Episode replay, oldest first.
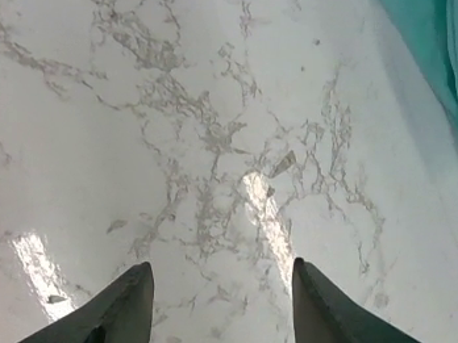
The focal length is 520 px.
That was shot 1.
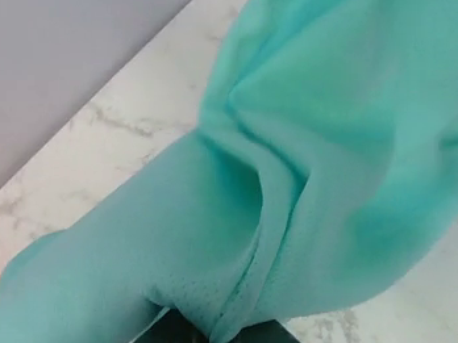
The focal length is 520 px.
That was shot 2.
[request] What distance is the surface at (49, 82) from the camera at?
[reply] 23 inches
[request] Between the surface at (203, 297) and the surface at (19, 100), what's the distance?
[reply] 21 inches
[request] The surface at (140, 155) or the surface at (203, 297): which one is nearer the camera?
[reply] the surface at (203, 297)
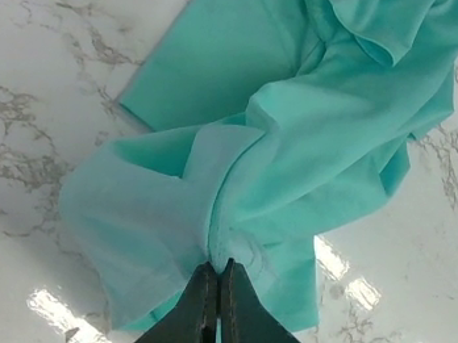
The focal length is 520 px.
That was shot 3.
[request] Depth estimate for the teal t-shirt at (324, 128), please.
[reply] 13 inches
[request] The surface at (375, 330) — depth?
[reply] 17 inches
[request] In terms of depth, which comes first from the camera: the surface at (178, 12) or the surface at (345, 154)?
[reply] the surface at (345, 154)
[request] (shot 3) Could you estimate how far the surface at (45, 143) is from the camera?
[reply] 14 inches
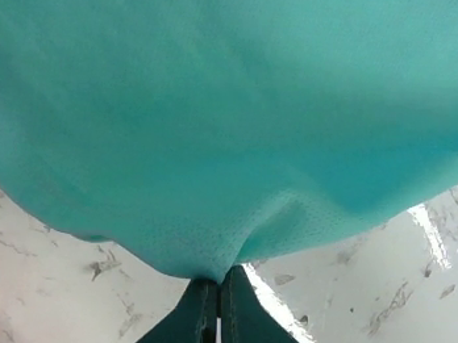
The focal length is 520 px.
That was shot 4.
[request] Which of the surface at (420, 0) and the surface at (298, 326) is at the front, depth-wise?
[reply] the surface at (420, 0)
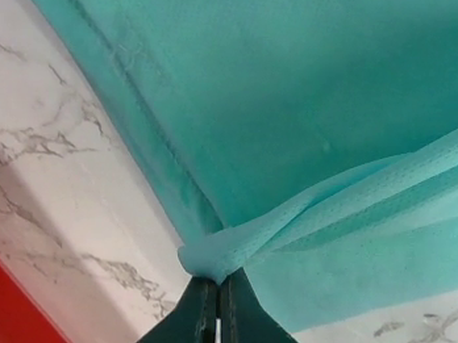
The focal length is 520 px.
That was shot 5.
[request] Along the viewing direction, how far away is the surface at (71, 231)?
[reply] 8 inches
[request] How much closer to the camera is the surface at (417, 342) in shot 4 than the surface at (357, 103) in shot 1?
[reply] 4 inches
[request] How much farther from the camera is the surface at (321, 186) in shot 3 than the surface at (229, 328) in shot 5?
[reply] 10 inches
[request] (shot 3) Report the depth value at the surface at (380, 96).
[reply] 14 inches
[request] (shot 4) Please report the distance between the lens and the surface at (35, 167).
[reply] 7 inches
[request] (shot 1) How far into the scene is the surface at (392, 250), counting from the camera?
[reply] 16 inches
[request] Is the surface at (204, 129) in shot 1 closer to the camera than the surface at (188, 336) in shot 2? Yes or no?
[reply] no
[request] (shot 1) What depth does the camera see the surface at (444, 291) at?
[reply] 16 inches
